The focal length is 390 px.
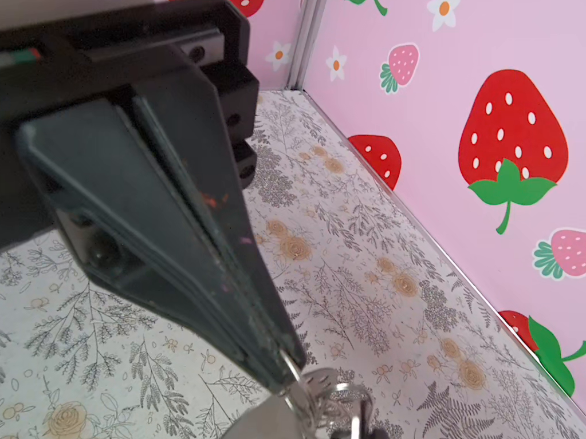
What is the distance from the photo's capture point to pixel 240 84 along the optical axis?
148 millimetres

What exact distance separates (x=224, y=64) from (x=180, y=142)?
0.05 metres

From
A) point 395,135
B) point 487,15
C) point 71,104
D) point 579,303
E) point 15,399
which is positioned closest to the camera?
point 71,104

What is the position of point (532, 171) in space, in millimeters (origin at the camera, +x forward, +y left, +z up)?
(510, -348, 66)

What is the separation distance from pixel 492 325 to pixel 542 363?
104mm

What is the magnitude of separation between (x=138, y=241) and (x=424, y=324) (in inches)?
19.42

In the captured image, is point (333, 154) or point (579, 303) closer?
point (579, 303)

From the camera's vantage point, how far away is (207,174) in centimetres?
10.6

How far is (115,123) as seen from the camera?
0.10m

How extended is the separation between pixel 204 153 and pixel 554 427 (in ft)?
1.88

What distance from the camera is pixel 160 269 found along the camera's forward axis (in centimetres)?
10.2

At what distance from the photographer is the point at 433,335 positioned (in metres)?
0.51

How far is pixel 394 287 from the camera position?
551mm

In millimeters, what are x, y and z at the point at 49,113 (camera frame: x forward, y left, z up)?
(100, 54, 22)

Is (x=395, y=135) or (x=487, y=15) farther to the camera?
(x=395, y=135)

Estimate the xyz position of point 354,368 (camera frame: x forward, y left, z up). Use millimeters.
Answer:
(448, -76, -167)

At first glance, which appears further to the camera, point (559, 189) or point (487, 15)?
point (487, 15)

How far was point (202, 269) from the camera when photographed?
100 millimetres

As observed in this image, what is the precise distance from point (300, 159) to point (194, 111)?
59.9 centimetres

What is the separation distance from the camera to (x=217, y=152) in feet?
0.36

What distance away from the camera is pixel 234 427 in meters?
0.38

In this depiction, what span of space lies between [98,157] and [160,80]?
2.5 centimetres

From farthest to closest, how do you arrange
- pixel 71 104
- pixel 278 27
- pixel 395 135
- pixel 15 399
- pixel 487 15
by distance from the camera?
1. pixel 278 27
2. pixel 395 135
3. pixel 487 15
4. pixel 15 399
5. pixel 71 104
